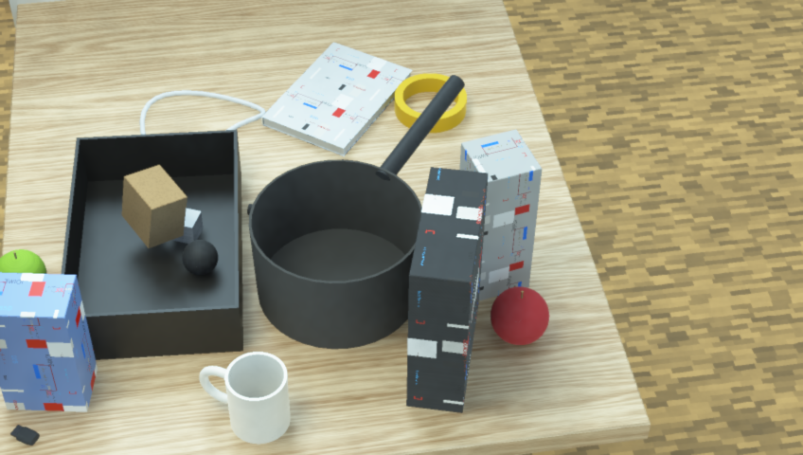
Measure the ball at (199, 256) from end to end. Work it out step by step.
True size ≈ 4.2 cm
Endpoints: (187, 270), (212, 244)
Size in the image = √((212 − 187)² + (270 − 244)²) = 36 px
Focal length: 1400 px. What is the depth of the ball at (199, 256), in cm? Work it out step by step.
Distance from the camera = focal length × true size ÷ size in the image = 1400 × 4.2 ÷ 36 = 163.3 cm
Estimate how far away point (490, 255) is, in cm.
160.7
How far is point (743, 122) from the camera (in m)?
3.046
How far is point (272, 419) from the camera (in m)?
1.485
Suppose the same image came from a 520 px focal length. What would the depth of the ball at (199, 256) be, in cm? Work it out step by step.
Distance from the camera = focal length × true size ÷ size in the image = 520 × 4.2 ÷ 36 = 60.7 cm
